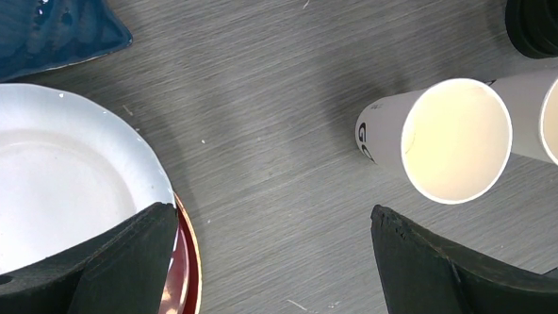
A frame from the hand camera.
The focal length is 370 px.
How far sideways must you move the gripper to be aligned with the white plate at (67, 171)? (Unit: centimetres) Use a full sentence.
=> The side-to-side move that centers the gripper on the white plate at (67, 171) is 16.6 cm to the left.
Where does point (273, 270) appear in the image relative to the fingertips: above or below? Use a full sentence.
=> In the image, point (273, 270) is below the fingertips.
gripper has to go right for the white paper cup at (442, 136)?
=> Yes.
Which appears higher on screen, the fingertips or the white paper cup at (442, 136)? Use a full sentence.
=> The white paper cup at (442, 136) is higher in the 2D image.
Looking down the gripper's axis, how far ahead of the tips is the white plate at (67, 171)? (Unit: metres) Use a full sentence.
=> The approach-axis offset between the TCP and the white plate at (67, 171) is 0.103 m.
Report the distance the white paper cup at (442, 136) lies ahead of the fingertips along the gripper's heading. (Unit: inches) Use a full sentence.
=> Looking down the gripper's axis, the fingertips are behind the white paper cup at (442, 136) by 5.5 in.
